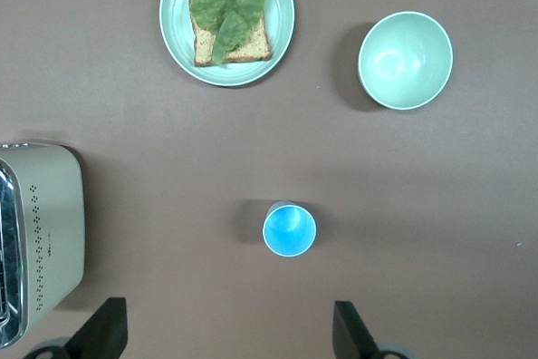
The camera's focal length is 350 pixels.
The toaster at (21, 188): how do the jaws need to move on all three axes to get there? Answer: 26.4 centimeters to the left / 3.9 centimeters up / 25.2 centimeters forward.
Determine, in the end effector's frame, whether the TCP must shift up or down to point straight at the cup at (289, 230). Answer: Down.
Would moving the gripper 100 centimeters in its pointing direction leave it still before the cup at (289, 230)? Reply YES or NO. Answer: NO.
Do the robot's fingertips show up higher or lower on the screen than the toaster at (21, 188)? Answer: Lower.
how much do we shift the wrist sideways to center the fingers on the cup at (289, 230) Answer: 7.0 centimeters to the right.
